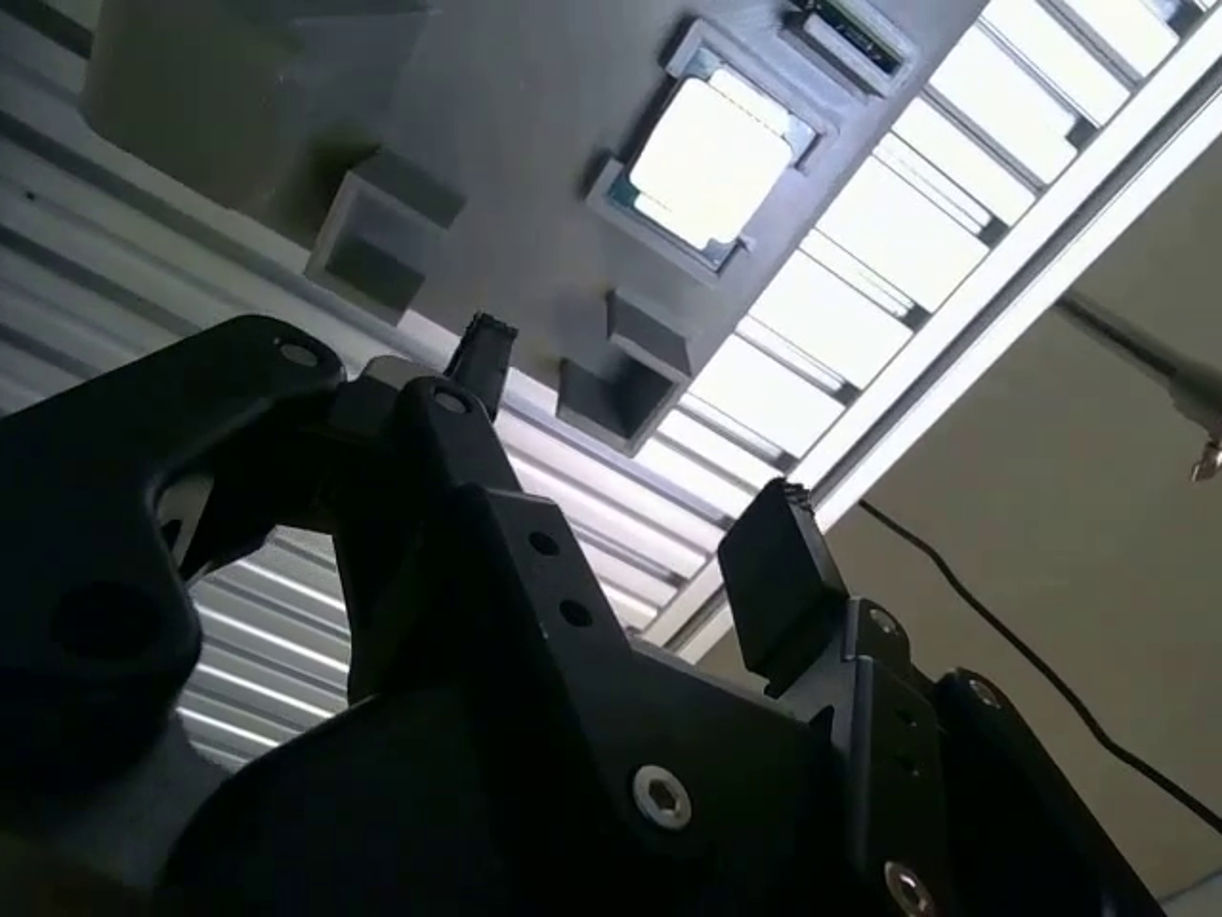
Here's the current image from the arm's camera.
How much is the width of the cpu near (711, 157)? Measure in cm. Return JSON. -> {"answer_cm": 4.3}
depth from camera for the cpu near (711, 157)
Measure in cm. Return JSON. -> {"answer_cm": 24.0}
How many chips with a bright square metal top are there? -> There is one.
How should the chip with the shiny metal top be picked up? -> Gently, by its edges
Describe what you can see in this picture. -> A black robotic gripper with open jaws reaches in over a grey fixture and a ridged metal surface. The fixture has raised holders on it, and the view is tilted. Beyond the metal frame is a plain beige area with a dark cable running across it.
